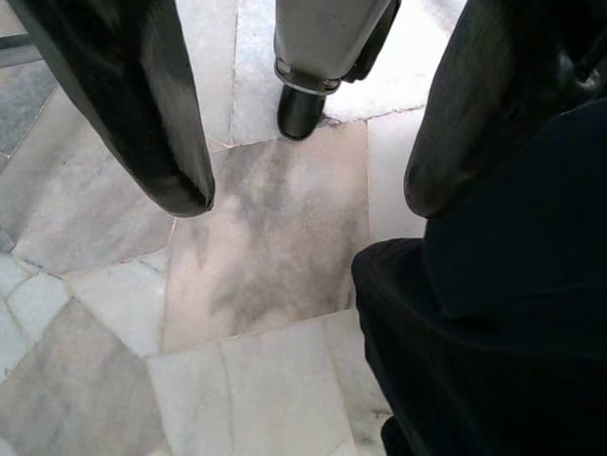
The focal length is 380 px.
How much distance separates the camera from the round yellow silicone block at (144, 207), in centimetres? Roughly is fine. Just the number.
not in this picture
